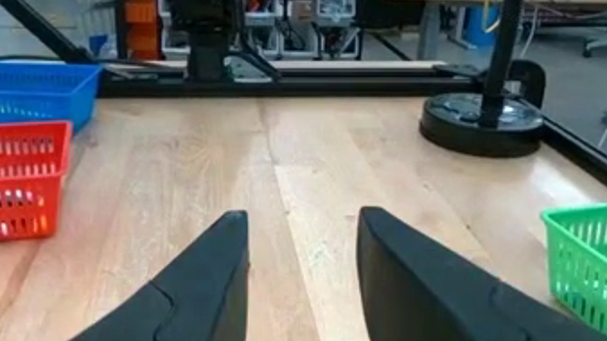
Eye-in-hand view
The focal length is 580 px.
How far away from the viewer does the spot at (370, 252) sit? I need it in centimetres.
9.6
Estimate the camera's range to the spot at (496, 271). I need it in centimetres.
42.7
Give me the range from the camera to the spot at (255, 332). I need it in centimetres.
35.1
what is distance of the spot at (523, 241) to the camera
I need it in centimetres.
46.8
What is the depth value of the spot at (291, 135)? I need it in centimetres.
64.1
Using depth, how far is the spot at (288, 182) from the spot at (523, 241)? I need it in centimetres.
19.9
